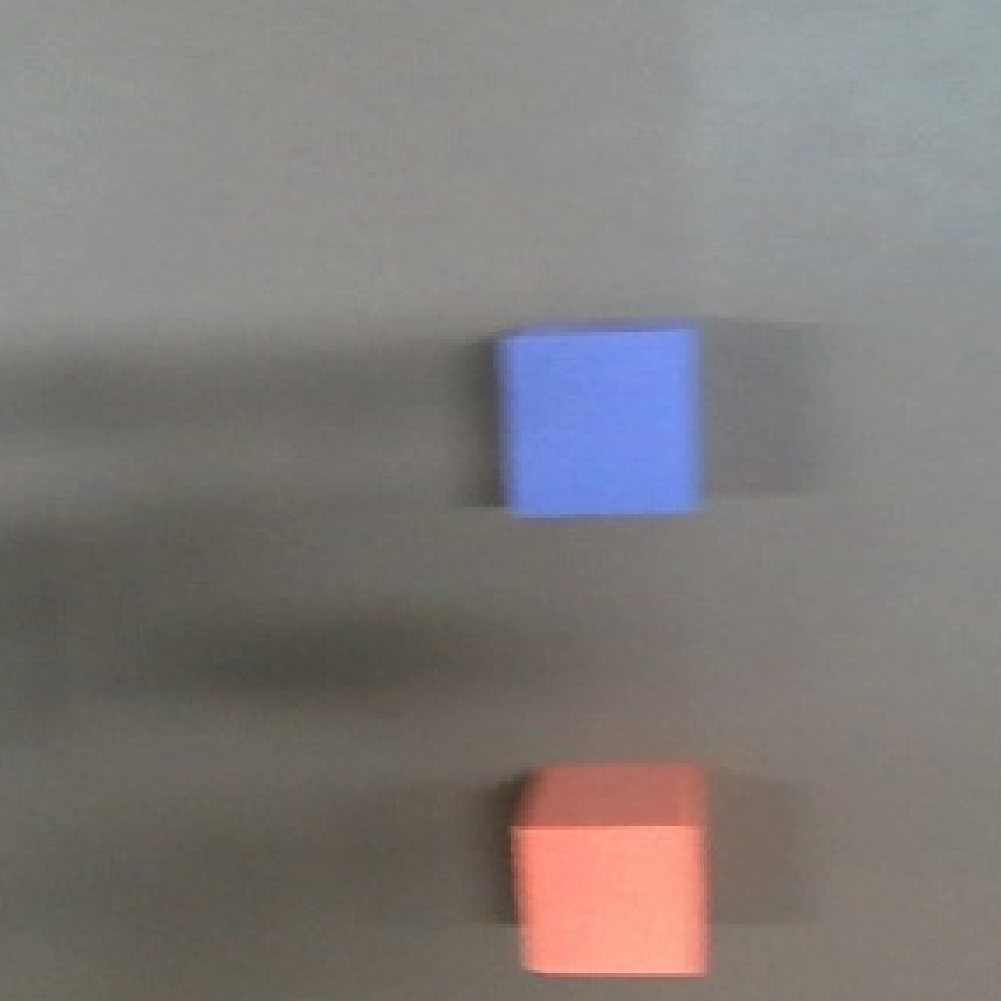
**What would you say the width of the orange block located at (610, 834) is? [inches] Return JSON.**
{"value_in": 2.7}

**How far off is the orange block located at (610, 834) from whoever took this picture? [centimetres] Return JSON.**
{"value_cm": 48.9}

